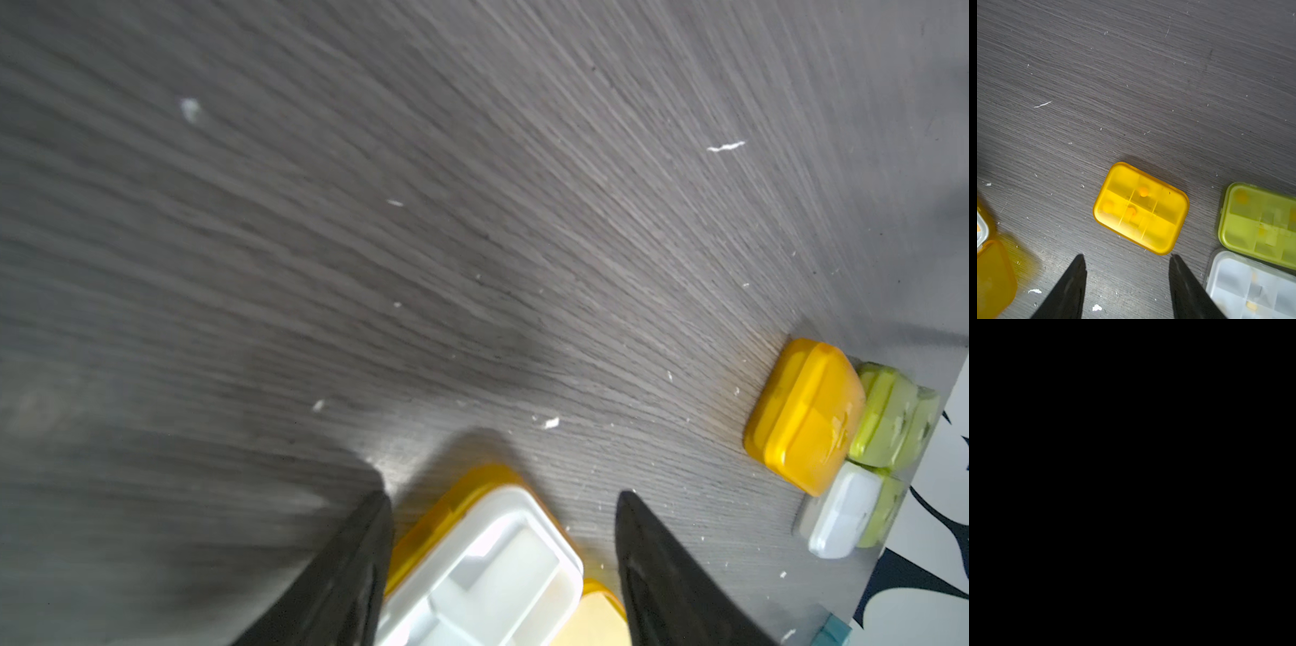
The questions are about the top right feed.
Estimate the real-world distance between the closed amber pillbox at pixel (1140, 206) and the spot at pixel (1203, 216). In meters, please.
0.077
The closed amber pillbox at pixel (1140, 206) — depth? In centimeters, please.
19.6
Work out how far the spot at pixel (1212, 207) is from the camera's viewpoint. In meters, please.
0.212
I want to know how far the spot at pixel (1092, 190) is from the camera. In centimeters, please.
22.0
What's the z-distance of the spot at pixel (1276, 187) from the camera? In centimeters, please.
21.1
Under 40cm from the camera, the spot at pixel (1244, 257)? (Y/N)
Y
